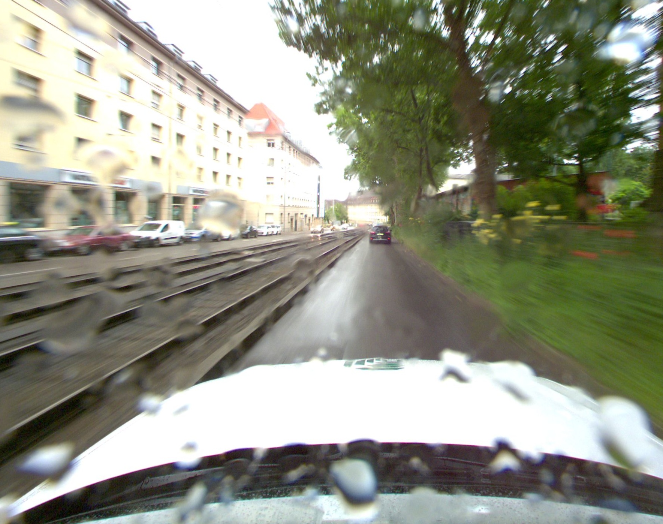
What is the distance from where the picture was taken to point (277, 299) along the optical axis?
8.90 metres

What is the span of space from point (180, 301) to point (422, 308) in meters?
5.09

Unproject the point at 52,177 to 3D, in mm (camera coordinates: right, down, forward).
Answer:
(-16317, -5012, 22848)

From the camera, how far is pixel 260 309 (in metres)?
8.02

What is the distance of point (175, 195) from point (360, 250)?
2286 centimetres

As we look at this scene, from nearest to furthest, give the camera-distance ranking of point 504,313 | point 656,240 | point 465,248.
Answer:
point 504,313
point 465,248
point 656,240

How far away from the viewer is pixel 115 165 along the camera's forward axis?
91.1ft

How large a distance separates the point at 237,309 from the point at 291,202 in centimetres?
6009

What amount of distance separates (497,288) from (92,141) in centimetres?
2828

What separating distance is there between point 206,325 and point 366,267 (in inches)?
310

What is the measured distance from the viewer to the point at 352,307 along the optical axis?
7660 millimetres

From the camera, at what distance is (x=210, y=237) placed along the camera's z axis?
32097 mm

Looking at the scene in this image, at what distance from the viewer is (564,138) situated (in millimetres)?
16999

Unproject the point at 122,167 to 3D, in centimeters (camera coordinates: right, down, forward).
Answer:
(-1553, -711, 2847)

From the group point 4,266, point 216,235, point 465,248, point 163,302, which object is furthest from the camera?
point 216,235

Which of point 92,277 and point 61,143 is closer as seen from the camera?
point 92,277

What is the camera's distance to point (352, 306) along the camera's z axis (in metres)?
7.83

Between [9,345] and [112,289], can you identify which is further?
[112,289]

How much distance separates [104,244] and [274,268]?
11.5 meters

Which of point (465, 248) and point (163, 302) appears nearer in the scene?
point (163, 302)

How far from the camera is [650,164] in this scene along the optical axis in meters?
13.8

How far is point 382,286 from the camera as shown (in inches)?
391

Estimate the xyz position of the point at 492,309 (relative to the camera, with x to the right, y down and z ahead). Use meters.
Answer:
(2.73, 0.78, 6.00)
